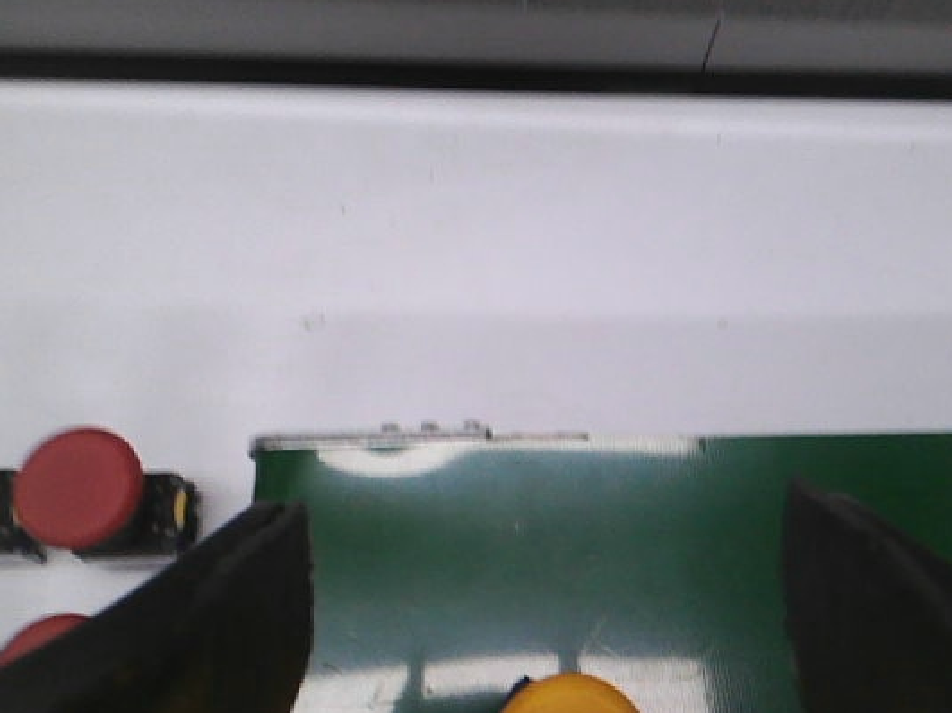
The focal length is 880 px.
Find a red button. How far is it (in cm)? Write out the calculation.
Position in the image: (79, 486)
Edge pixels: (43, 442), (112, 534)
Apparent size = sqrt((112 - 43)^2 + (534 - 442)^2) = 115 px
Real size ≈ 3.7 cm
Depth = focal length * real size / apparent size = 880 * 3.7 / 115 = 28.3 cm
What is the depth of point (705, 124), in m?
0.432
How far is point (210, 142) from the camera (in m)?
0.408
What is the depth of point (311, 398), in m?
0.365
